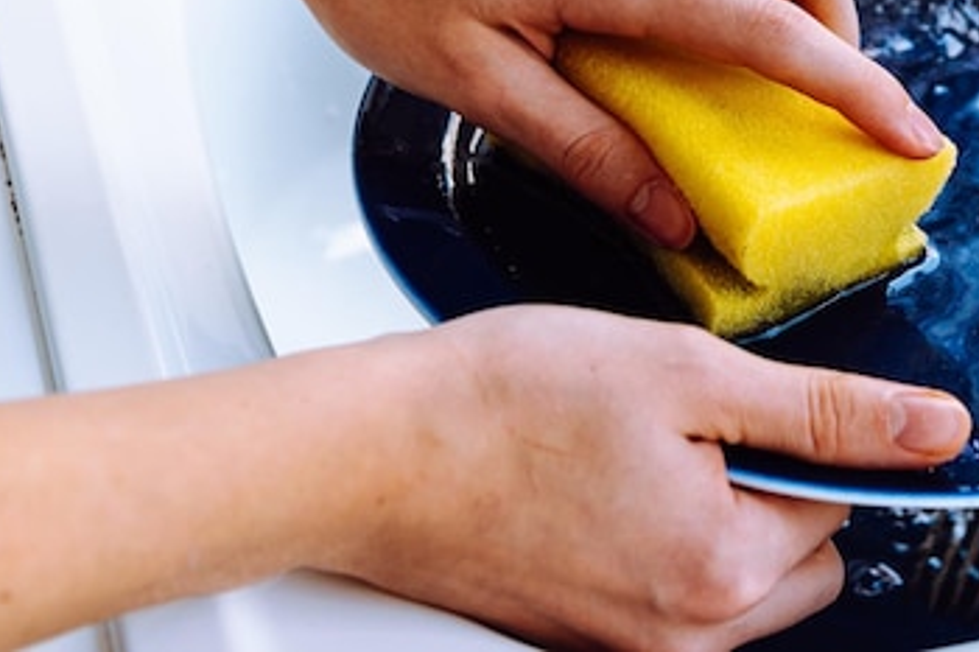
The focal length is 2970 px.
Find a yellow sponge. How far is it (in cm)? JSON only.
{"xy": [759, 180], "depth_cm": 70.7}
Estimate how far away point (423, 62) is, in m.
0.762
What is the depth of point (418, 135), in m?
0.784
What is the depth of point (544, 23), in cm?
75.6
